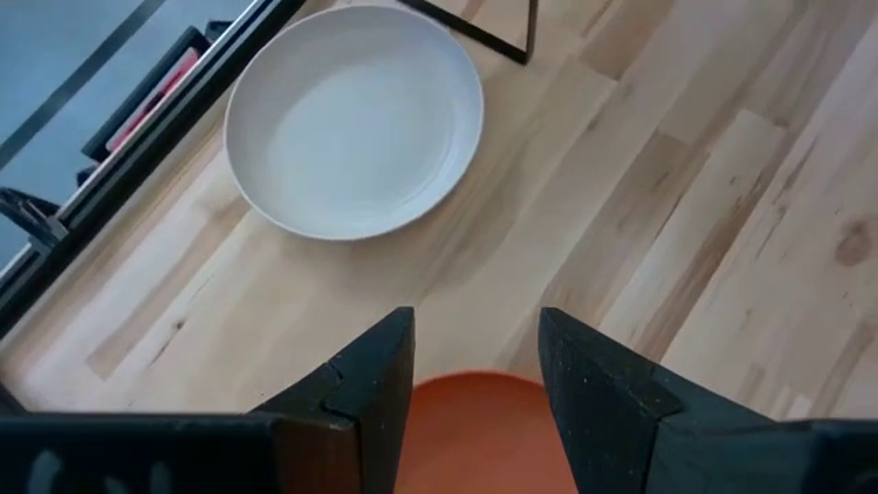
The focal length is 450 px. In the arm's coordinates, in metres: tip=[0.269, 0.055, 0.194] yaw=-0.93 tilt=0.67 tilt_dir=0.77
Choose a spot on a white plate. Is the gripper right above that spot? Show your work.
White plate: pixel (354, 115)
Going straight down, the gripper lands at: (488, 369)
Offset right in the picture ≈ -0.103 m
Offset up in the picture ≈ 0.203 m
Picture right, in the arm's axes = (cos(yaw), sin(yaw)) = (cos(-0.93), sin(-0.93)) = (0.598, -0.802)
Picture up, in the arm's axes = (-sin(yaw), cos(yaw)) = (0.802, 0.598)
Move = offset right × picture right + offset up × picture up = -0.103 × (0.598, -0.802) + 0.203 × (0.802, 0.598) = (0.101, 0.204) m
Goal = tip + move = (0.269, 0.055) + (0.101, 0.204) = (0.370, 0.259) m
Length of the move = √(0.101² + 0.204²) = 0.228 m
Lined up (within 0.02 m)? 0.228 ≥ 0.02, so no
